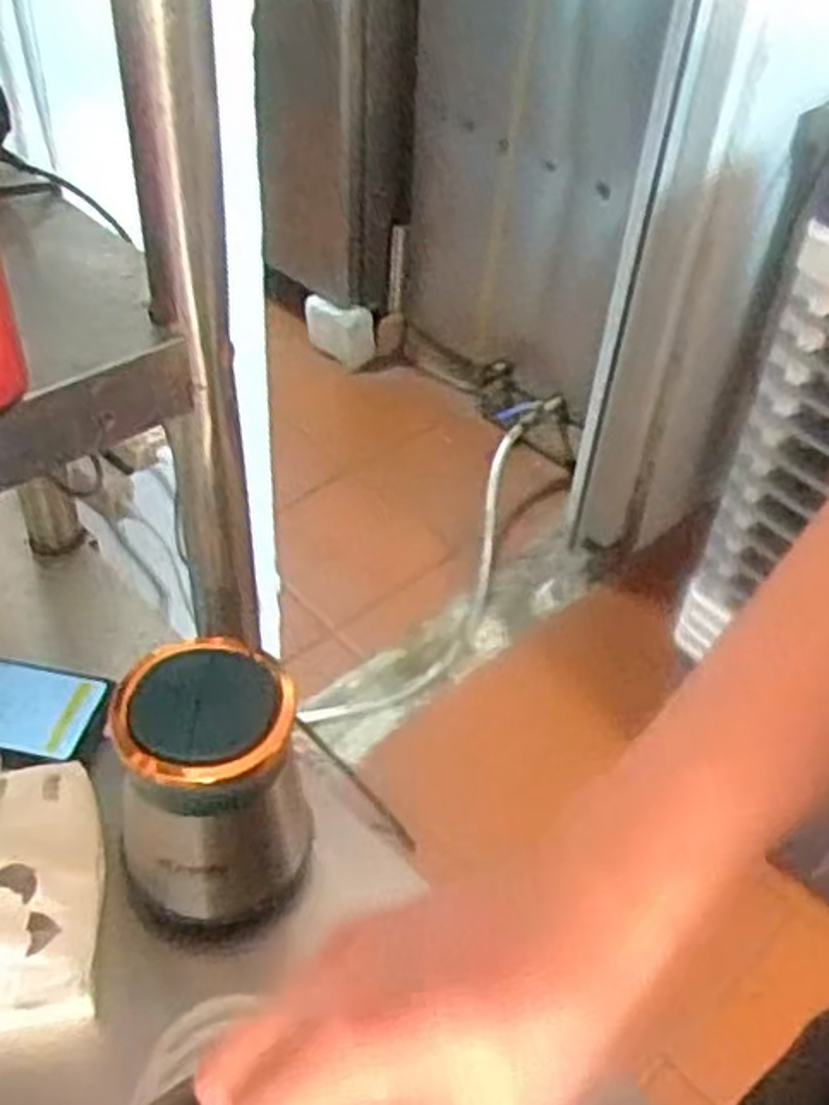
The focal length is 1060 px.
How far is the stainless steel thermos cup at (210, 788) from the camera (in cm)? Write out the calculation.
Endpoints: (191, 639), (233, 935)
True span ≈ 15.7 cm
Span in the image = sqrt((233 - 191)^2 + (935 - 639)^2) = 299 px
Distance = focal length * true span / span in the image = 1060 * 15.7 / 299 = 55.7 cm
